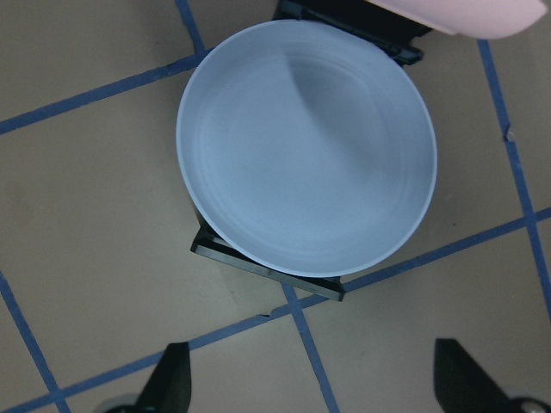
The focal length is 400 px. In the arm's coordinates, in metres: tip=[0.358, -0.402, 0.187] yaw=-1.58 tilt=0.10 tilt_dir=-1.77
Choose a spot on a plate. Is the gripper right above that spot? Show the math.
Plate: pixel (306, 145)
Spot straight below the gripper: (275, 260)
Error right in the image ≈ 0.031 m
Error up in the image ≈ 0.087 m
Image right, in the arm's axes = (cos(yaw), sin(yaw)) = (cos(-1.58), sin(-1.58)) = (-0.009, -1.000)
Image up, in the arm's axes = (-sin(yaw), cos(yaw)) = (1.000, -0.009)
Move = error right × image right + error up × image up = 0.031 × (-0.009, -1.000) + 0.087 × (1.000, -0.009) = (0.087, -0.032) m
New position = tip + move = (0.358, -0.402) + (0.087, -0.032) = (0.445, -0.434) m
Distance to move = √(0.087² + (-0.032)²) = 0.093 m
Lined up (within 0.02 m)? 0.093 ≥ 0.02, so no
